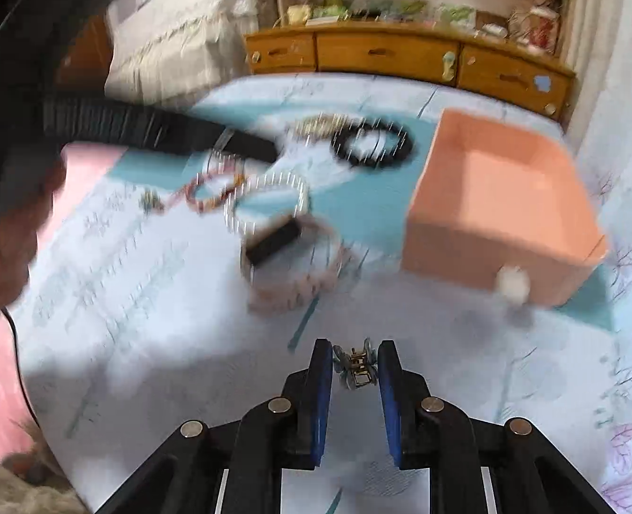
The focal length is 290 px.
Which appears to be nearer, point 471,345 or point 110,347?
point 471,345

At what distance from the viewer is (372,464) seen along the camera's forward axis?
0.110 meters

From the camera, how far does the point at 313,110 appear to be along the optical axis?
365 mm

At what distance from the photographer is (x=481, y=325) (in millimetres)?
146

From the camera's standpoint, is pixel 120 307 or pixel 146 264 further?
pixel 146 264

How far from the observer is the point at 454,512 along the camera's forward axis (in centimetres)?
3.4

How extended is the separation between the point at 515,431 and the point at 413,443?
2.9 cm

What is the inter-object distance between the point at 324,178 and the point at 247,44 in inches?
44.10

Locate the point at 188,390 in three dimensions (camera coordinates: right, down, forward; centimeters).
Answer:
(-7.9, 7.7, 14.8)

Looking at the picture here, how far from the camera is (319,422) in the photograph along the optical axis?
7.3 centimetres

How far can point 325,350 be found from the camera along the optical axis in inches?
4.28

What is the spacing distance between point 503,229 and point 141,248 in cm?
31.3

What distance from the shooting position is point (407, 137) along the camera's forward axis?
266mm

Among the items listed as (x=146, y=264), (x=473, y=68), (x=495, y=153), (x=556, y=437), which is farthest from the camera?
(x=473, y=68)

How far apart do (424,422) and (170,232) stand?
0.250 meters

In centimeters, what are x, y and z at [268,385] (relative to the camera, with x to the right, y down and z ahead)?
(-2.7, 6.9, 14.5)

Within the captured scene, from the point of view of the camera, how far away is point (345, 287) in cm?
17.8

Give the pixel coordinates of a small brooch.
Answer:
[357,365]
